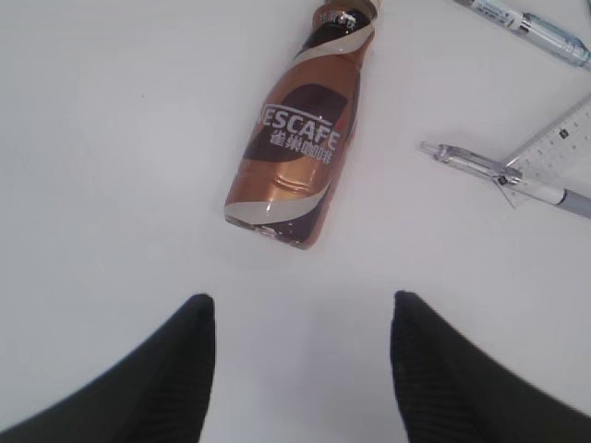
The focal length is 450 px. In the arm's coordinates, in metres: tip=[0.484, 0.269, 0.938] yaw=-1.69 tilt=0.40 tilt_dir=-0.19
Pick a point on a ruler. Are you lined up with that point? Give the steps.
Ruler: at (547, 157)
Spot straight below the gripper: (293, 263)
Error right in the image ≈ 0.162 m
Error up in the image ≈ 0.069 m
Image right, in the arm's axes = (cos(yaw), sin(yaw)) = (cos(-1.69), sin(-1.69)) = (-0.119, -0.993)
Image up, in the arm's axes = (-sin(yaw), cos(yaw)) = (0.993, -0.119)
Move = error right × image right + error up × image up = 0.162 × (-0.119, -0.993) + 0.069 × (0.993, -0.119) = (0.049, -0.169) m
Target = tip + move = (0.484, 0.269) + (0.049, -0.169) = (0.533, 0.100) m
Length of the move = √(0.049² + (-0.169)²) = 0.176 m
Lined up (within 0.02 m)? 0.176 ≥ 0.02, so no
